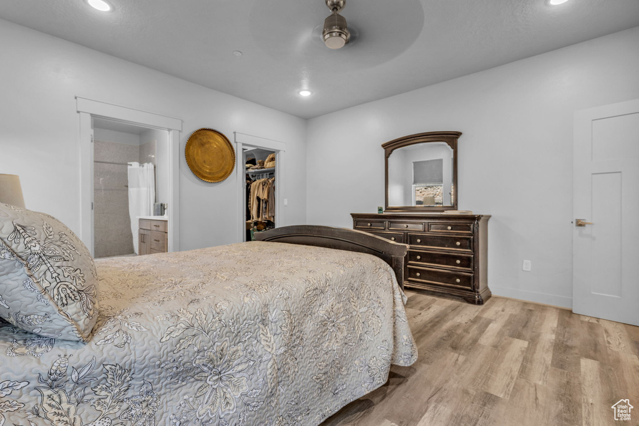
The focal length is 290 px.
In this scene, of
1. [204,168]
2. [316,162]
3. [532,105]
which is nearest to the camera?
[532,105]

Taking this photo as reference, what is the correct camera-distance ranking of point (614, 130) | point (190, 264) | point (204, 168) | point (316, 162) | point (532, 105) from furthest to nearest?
1. point (316, 162)
2. point (204, 168)
3. point (532, 105)
4. point (614, 130)
5. point (190, 264)

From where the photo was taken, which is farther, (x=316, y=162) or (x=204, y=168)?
(x=316, y=162)

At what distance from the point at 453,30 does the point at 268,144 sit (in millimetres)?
2829

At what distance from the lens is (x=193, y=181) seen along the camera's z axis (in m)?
3.67

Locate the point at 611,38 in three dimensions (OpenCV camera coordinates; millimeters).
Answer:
(2709, -1619, 2678)

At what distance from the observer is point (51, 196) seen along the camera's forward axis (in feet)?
8.66

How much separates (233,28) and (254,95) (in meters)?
1.50

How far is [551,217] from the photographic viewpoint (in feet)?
9.82

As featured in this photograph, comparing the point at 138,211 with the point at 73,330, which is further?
the point at 138,211

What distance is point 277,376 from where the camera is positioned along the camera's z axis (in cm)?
107

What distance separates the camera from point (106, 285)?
1120 millimetres

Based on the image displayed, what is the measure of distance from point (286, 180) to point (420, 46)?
2.76m

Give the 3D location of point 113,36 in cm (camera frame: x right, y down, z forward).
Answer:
(-188, -162, 265)

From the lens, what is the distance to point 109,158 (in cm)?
521

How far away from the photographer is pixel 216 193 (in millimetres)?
3902

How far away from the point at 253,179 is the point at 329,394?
16.9 ft

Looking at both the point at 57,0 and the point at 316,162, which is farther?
the point at 316,162

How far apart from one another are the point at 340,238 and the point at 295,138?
11.0 ft

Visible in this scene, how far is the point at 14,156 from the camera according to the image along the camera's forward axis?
2457mm

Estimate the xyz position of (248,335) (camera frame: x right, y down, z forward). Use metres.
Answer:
(-0.24, 0.42, 1.00)

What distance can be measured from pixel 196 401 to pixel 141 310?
319 millimetres

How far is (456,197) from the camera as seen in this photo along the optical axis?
3594 mm
